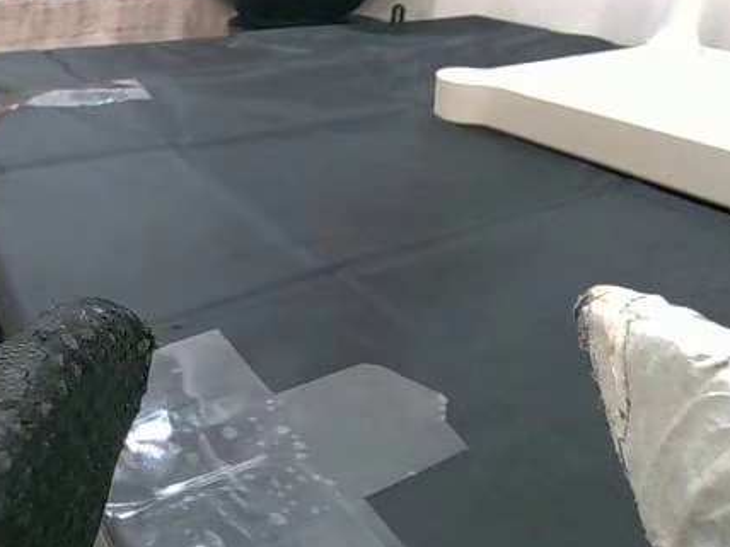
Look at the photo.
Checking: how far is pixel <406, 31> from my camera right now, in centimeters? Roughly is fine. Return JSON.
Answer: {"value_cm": 89}
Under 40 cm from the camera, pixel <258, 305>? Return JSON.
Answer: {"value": true}
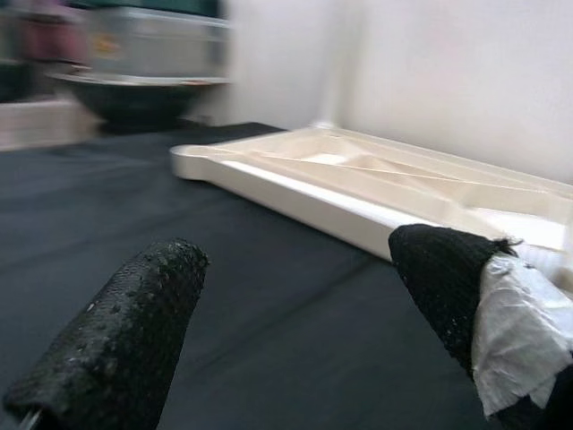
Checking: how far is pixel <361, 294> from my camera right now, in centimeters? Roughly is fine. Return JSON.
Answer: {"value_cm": 29}
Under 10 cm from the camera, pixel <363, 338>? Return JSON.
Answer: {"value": false}
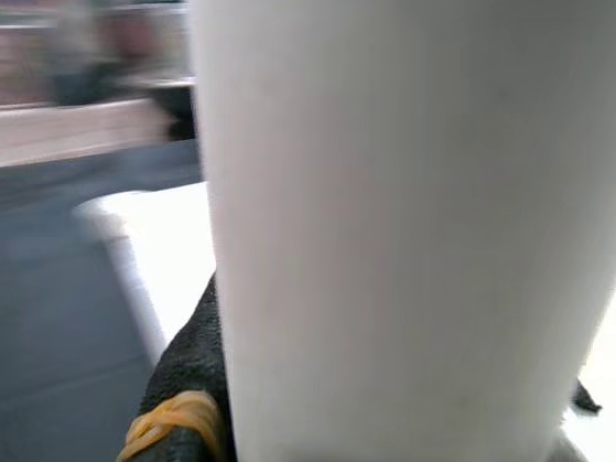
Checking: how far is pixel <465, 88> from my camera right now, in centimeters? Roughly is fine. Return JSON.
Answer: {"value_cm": 4}
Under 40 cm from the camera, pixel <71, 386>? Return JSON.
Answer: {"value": true}
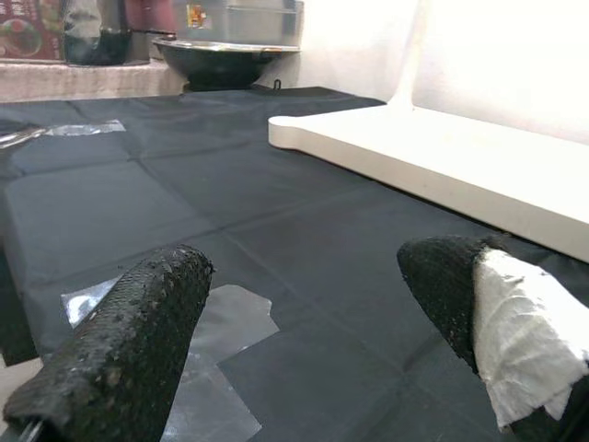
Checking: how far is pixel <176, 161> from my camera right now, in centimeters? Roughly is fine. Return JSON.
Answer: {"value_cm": 45}
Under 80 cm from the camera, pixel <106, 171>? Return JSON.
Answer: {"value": true}
